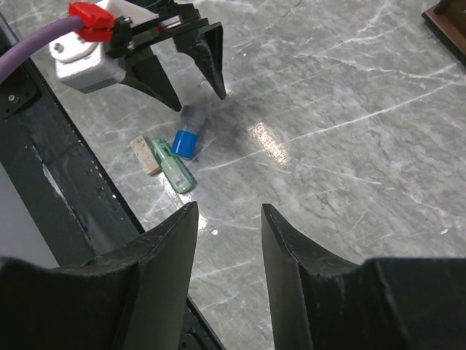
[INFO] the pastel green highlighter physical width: 0.026 m
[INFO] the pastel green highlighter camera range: 0.369 m
